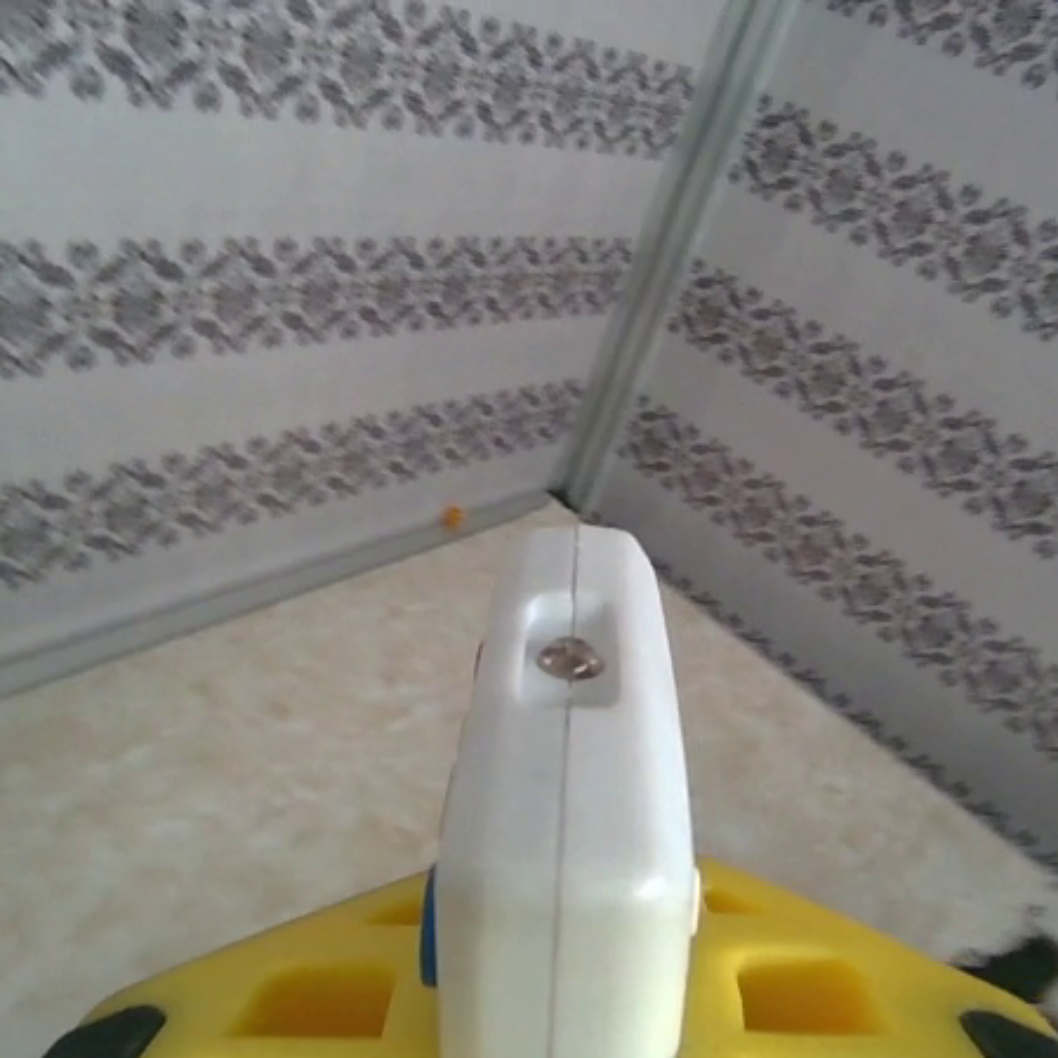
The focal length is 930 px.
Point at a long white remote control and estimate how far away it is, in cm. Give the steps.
Location: (569, 896)
Opposite edges: (441, 828), (689, 828)
Span in the image = 689 - 441 = 248 px
Actual span: about 1.5 cm
Distance = focal length * actual span / span in the image = 930 * 1.5 / 248 = 5.6 cm
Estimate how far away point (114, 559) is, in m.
0.571
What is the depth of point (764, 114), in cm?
72.1
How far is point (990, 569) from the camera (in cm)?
70.8
